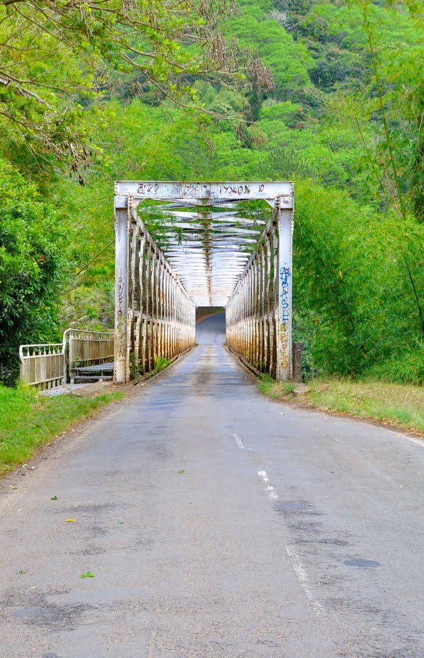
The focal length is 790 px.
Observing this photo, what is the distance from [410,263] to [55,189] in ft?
61.5

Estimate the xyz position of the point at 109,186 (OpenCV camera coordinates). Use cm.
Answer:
(-585, -807, 4465)

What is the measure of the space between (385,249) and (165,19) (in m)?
11.1

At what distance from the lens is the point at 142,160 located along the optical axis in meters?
40.9

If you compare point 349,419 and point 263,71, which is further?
point 349,419

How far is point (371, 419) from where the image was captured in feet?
50.9

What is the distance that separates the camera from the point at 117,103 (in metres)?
18.8

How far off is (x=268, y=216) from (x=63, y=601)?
26953mm

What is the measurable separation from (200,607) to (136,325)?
23.6 m

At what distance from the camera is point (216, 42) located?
944cm

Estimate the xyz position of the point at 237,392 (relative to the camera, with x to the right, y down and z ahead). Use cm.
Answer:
(78, 196, 2438)

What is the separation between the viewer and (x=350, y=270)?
23.0 m

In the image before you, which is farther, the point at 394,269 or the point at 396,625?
the point at 394,269

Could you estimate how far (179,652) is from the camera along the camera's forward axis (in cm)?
413

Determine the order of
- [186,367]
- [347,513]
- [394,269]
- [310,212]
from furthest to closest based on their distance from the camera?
1. [186,367]
2. [310,212]
3. [394,269]
4. [347,513]

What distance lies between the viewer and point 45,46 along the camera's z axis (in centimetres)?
1771

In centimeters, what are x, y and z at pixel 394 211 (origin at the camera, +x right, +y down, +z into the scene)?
(507, -325, 2184)

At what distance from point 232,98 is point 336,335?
50539mm

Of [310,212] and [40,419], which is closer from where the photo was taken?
[40,419]

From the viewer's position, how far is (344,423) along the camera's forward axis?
14.9 meters

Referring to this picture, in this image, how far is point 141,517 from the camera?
7306 mm

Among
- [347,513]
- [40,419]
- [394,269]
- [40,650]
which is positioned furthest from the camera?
[394,269]

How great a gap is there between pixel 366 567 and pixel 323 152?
51261 mm
